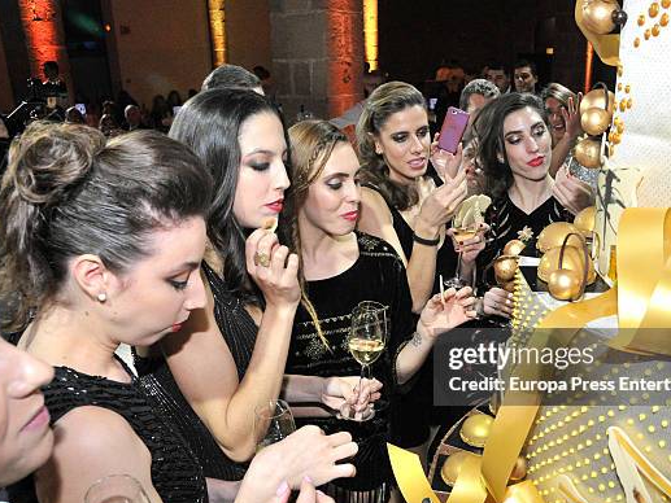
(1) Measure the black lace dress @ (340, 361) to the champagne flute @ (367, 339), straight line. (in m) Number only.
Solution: 0.14
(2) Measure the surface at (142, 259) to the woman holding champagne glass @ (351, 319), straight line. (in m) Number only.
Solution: 0.62
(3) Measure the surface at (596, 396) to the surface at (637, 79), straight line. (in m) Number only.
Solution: 0.39
